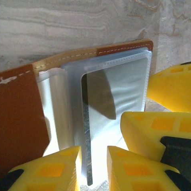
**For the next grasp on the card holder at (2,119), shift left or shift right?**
Left

